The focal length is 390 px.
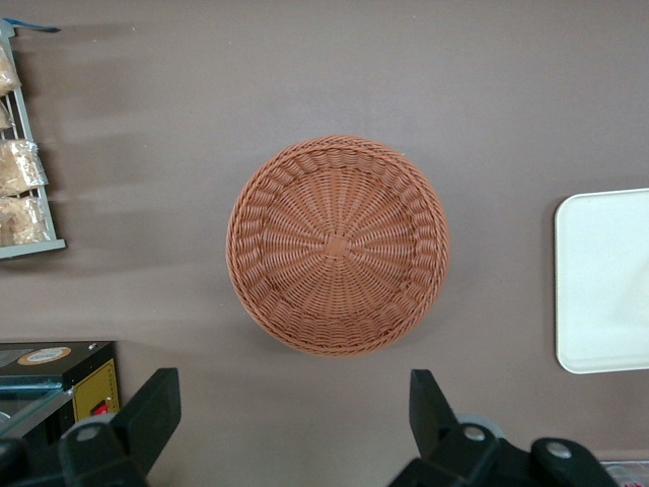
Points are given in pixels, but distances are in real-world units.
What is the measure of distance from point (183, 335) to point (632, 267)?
2.190 ft

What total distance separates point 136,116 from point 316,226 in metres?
0.302

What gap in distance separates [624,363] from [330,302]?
446mm

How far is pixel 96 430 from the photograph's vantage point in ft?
0.351

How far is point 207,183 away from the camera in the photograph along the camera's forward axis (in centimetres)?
56.6

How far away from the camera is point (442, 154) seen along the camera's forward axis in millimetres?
552

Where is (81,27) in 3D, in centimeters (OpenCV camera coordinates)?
(-34.1, -30.7, 54.3)

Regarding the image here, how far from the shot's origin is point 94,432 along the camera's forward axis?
0.346ft

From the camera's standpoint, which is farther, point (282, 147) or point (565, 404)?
point (565, 404)

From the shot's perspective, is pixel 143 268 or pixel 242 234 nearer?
pixel 242 234

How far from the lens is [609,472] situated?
0.602 meters

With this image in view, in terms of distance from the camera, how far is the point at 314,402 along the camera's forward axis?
0.606m

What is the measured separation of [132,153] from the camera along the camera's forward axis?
0.564 m

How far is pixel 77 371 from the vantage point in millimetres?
511

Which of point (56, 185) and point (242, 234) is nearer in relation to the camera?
point (242, 234)

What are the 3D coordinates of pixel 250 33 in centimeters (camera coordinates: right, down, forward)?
(-10.5, -29.5, 53.8)

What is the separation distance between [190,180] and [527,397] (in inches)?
23.62
